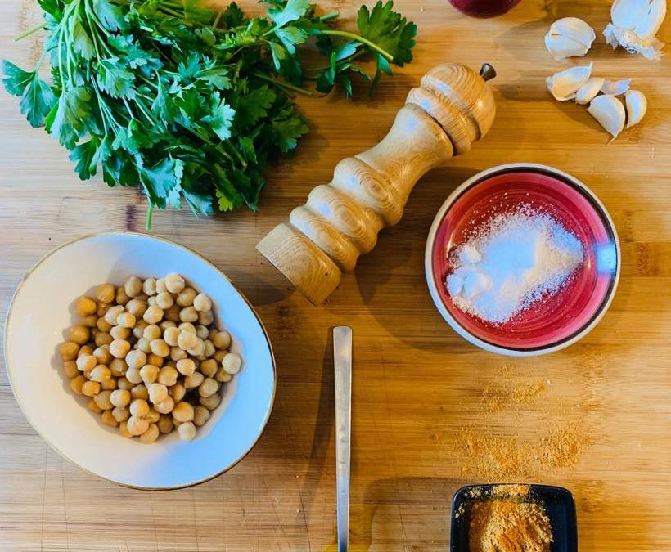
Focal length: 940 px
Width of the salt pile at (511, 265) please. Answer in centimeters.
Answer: Maybe 5.3 cm.
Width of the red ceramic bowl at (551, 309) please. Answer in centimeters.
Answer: Maybe 11.0 cm.
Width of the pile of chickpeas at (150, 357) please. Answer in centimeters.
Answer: Maybe 9.8 cm.
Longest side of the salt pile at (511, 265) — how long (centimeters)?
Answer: I'd put the salt pile at (511, 265) at 7.7 cm.
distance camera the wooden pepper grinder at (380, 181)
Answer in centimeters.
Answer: The wooden pepper grinder at (380, 181) sits about 50.7 cm away.
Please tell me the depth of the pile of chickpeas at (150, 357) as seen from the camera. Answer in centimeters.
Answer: I'd say 53.1 cm.
